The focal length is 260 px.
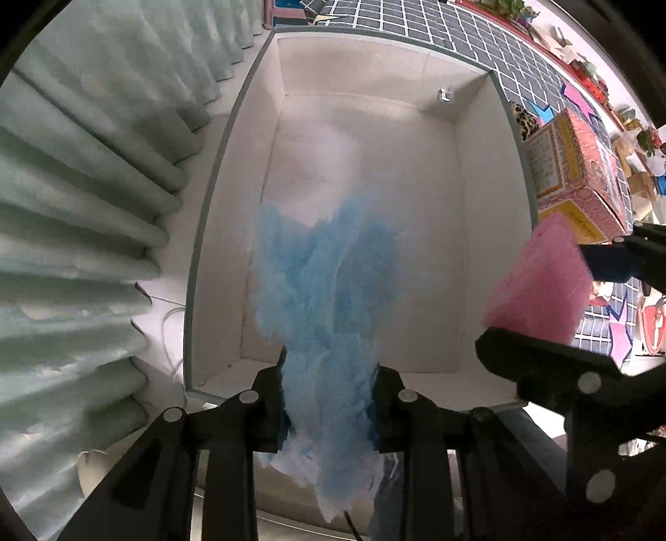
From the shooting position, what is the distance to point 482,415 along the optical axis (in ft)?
0.201

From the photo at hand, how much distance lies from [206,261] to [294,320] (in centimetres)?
6.9

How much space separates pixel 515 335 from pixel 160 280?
36.14 inches

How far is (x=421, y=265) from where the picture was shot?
0.212 m

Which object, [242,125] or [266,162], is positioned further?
[266,162]

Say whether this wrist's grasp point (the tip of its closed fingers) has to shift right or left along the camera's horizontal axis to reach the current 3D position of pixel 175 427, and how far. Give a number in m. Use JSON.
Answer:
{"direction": "left", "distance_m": 0.045}

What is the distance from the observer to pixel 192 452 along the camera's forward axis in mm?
58

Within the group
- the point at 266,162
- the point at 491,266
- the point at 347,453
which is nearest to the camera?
the point at 347,453

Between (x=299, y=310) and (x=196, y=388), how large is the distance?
0.081 m

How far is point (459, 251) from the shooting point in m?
0.214

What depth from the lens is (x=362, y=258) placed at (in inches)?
3.29

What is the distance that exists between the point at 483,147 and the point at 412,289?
15.0cm

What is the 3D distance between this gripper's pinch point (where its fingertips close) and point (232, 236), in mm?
95

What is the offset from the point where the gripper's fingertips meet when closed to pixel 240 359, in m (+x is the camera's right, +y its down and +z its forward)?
(-0.070, 0.027, 0.063)

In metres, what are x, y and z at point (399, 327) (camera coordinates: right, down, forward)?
(0.060, 0.037, 0.206)

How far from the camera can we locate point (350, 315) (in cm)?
8.3

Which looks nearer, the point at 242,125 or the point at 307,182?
the point at 242,125

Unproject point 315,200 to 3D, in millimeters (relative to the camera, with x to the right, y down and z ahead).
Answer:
(-10, -72, 214)

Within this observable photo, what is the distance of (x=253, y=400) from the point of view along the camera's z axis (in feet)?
0.241

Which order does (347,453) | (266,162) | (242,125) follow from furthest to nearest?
(266,162)
(242,125)
(347,453)

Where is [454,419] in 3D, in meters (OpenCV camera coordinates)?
(0.041, 0.044, 0.066)

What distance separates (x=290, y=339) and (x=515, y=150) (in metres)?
0.199

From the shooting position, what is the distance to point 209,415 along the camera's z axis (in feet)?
0.231

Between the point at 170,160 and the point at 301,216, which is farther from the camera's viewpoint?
the point at 170,160

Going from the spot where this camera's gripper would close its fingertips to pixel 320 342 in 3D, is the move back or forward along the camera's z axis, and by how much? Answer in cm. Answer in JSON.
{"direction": "back", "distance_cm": 4.8}

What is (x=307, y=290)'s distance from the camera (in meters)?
0.084

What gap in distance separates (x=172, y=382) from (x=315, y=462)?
0.881 metres
